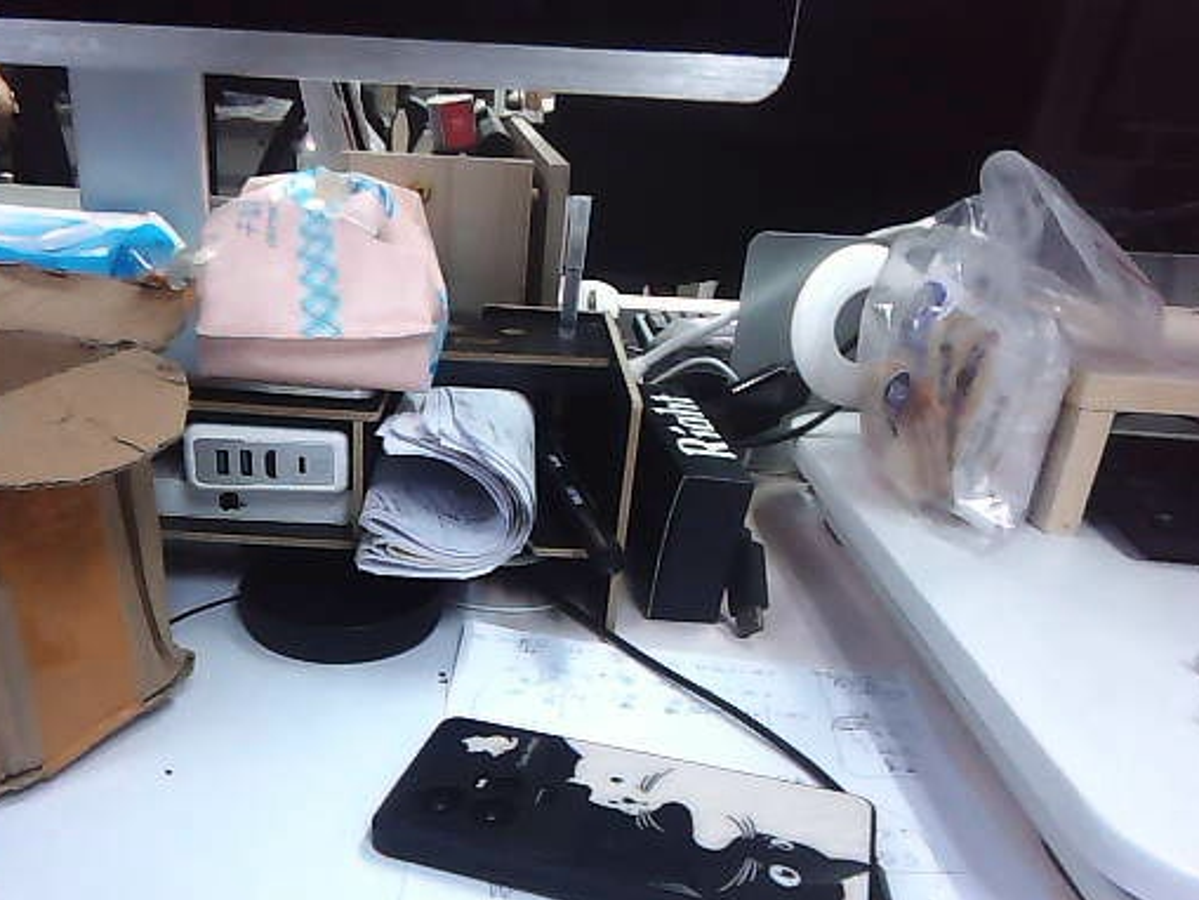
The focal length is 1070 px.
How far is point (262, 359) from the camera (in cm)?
46.6
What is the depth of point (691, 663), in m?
0.51
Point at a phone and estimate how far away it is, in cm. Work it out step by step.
Location: (684, 846)
Opposite edges: (398, 781), (872, 886)
Apparent size = √((872 - 398)² + (886 - 781)²) = 485 px
Physical size ≈ 16.4 cm
Depth = focal length · physical size / apparent size = 1070 · 16.4 / 485 = 36.2 cm
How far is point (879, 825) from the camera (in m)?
0.41
